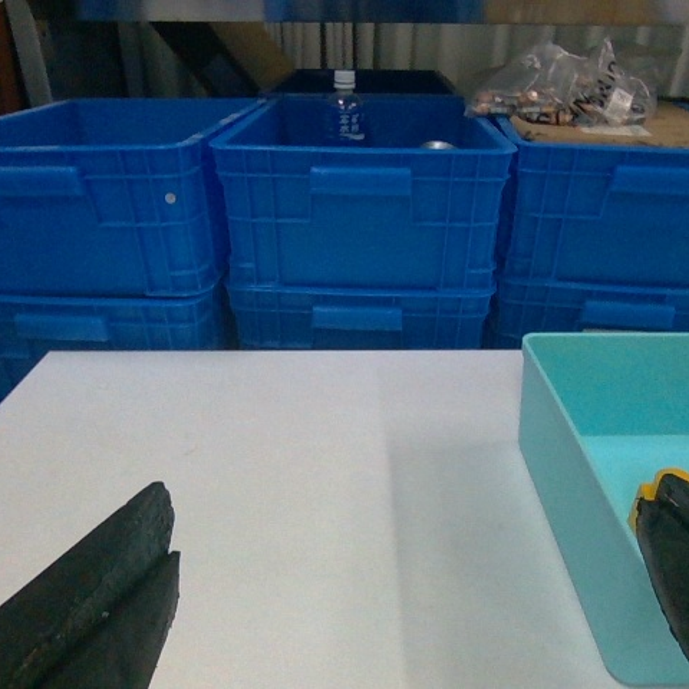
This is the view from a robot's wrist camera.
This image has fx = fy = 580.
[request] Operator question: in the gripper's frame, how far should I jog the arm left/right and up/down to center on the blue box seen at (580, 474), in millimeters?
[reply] Right 120 mm; down 162 mm.
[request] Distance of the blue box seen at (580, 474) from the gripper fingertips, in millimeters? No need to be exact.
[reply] 273 mm.
